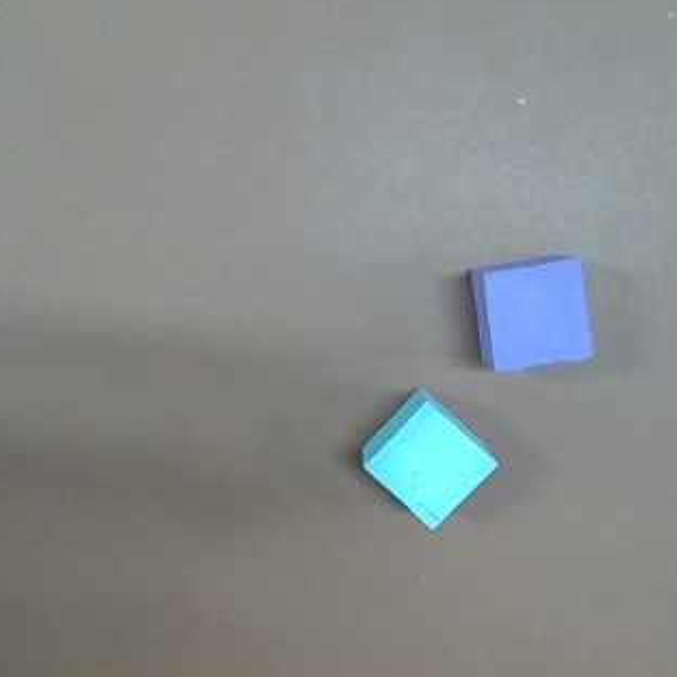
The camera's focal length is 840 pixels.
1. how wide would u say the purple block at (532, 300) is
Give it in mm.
roughly 63 millimeters
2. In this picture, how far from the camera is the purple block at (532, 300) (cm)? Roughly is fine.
It's 50 centimeters away.
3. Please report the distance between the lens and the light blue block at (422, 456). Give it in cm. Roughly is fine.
Close to 52 centimeters.
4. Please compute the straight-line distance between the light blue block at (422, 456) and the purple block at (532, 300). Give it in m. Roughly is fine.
It's about 0.12 meters.
